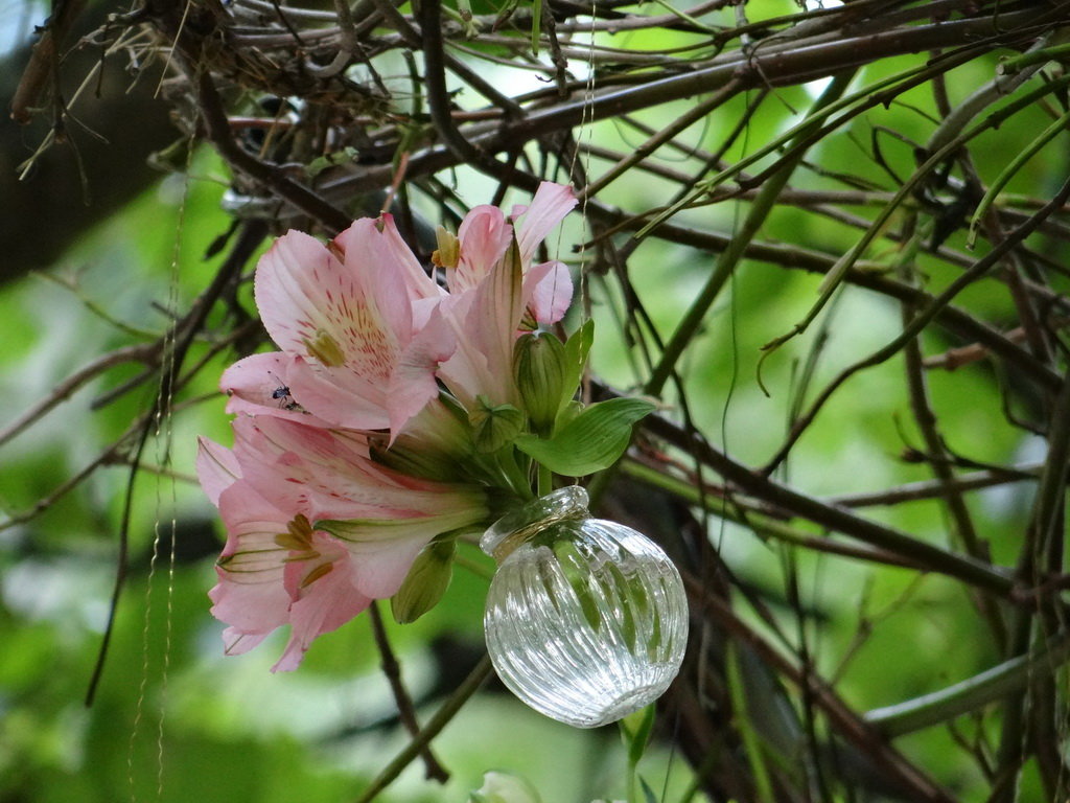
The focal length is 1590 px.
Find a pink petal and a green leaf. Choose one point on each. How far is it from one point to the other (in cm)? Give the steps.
Pink petal: at (334, 302), depth ≈ 57.1 cm
Green leaf: at (587, 438), depth ≈ 56.5 cm
Gap across the image ≈ 10.3 cm
Depth gap = 57.1 − 56.5 = 0.6 cm
Distance = √(gap across the image² + depth gap²) = √(10.3² + 0.6²) = 10.3 cm
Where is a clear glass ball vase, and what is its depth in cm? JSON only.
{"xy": [582, 613], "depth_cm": 55.2}
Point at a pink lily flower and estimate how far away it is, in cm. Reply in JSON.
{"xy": [315, 529], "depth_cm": 55.0}
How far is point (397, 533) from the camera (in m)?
0.562
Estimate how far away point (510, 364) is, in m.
0.581
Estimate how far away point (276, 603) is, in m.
0.598
